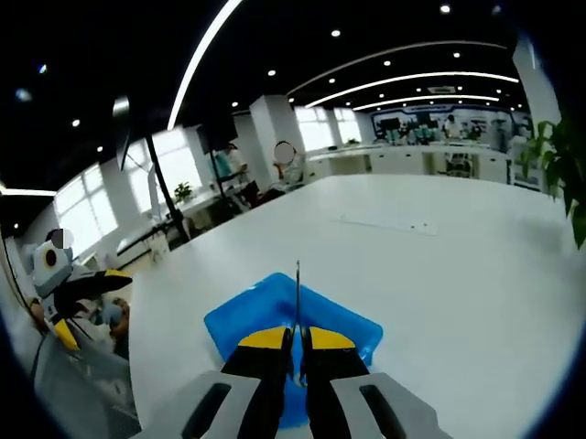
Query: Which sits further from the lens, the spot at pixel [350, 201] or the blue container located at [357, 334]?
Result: the spot at pixel [350, 201]
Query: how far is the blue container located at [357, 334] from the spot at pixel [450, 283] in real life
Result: 17.2 cm
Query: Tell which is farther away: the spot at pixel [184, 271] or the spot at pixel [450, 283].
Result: the spot at pixel [184, 271]
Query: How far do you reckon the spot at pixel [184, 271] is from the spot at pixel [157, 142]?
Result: 430.3 cm
